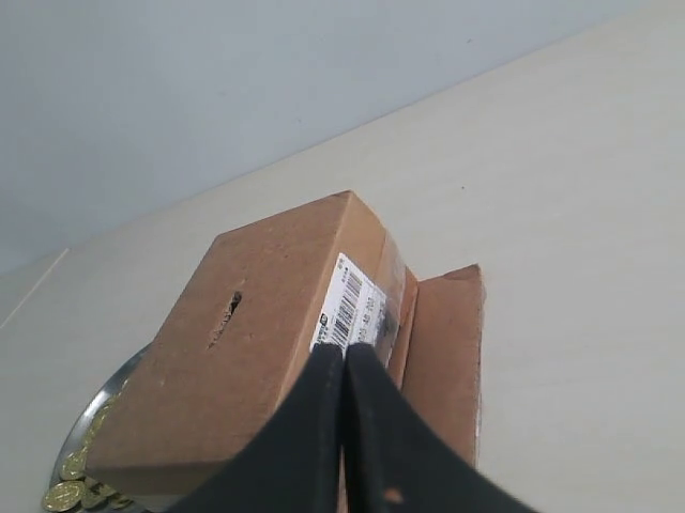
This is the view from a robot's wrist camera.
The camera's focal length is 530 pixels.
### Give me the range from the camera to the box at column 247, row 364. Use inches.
10.8 inches

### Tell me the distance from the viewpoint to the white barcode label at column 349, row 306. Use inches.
12.1 inches

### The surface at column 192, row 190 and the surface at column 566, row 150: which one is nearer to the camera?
the surface at column 566, row 150

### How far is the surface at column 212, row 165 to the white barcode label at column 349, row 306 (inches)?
22.2 inches

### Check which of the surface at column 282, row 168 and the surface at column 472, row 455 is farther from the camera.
the surface at column 282, row 168

